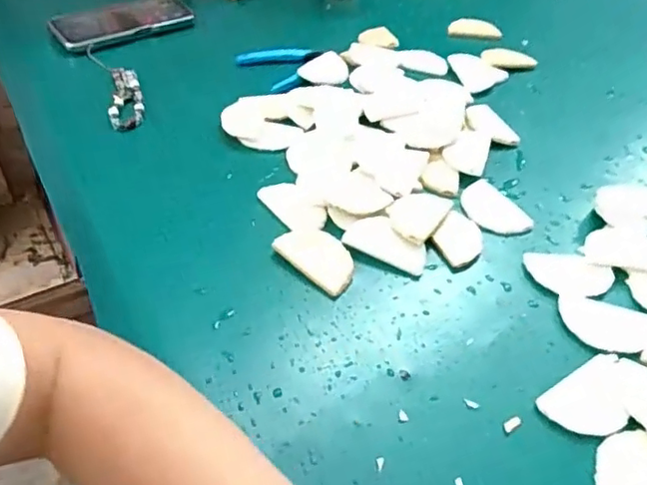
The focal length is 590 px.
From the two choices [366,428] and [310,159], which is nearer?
[366,428]

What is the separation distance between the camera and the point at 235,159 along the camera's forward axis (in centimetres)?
57.6

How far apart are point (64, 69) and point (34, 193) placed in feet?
2.538

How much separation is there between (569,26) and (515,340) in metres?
0.597

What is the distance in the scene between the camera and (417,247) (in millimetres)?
488

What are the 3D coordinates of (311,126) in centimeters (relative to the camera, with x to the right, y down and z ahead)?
(-1.3, -12.1, 61.2)

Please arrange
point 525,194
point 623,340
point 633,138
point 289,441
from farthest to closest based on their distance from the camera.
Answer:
point 633,138 > point 525,194 > point 623,340 > point 289,441

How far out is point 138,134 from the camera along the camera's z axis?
606 millimetres

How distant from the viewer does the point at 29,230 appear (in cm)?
132.8

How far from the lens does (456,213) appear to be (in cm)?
52.4

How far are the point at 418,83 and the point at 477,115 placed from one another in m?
0.089

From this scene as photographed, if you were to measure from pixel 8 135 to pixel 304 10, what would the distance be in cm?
81.5

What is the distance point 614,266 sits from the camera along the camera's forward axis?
1.578 ft

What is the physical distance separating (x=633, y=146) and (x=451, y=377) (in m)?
0.378

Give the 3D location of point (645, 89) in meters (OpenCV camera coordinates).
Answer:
(0.391, -0.186, 0.714)

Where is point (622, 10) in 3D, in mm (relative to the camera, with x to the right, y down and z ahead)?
(448, -348, 882)

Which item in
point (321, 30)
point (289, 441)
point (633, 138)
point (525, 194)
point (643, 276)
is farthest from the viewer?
point (321, 30)

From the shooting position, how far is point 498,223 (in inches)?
20.59

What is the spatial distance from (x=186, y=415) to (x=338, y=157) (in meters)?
0.341

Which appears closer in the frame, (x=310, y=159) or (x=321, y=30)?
(x=310, y=159)

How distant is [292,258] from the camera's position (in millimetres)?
473

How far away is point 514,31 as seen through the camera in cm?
82.2
